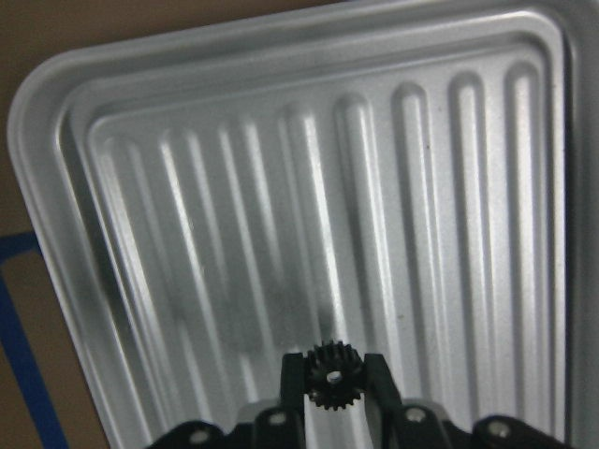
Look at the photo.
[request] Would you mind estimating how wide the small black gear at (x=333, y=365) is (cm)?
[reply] 1.8 centimeters
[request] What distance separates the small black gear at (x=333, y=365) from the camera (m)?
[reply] 0.142 meters
